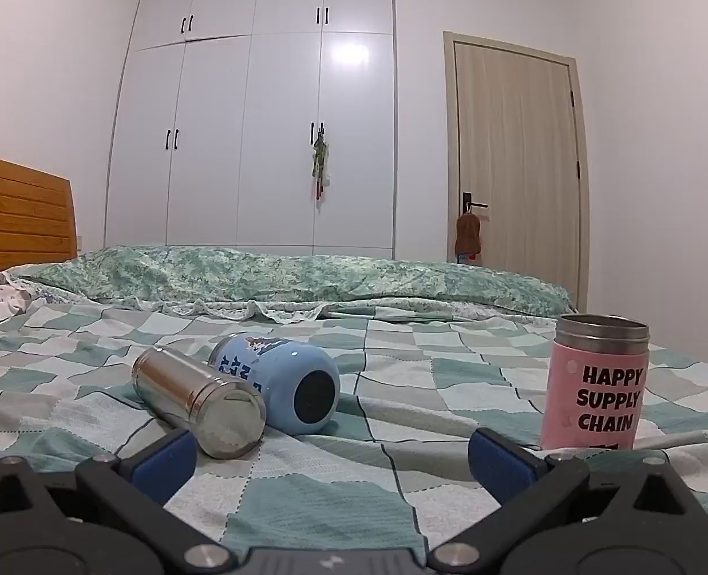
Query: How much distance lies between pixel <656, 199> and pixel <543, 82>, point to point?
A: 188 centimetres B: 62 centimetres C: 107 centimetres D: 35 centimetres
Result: C
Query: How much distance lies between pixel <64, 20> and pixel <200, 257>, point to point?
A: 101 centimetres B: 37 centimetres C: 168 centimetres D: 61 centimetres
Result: C
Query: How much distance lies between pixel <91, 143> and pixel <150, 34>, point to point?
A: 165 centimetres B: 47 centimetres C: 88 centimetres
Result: C
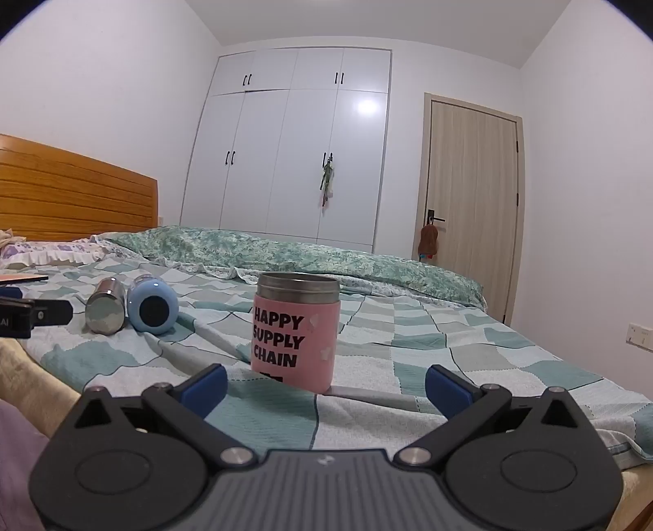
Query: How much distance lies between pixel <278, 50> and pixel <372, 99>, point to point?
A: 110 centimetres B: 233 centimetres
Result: A
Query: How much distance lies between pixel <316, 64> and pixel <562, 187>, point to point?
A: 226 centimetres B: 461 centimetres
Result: A
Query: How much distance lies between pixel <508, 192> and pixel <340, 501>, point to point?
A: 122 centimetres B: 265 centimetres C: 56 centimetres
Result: B
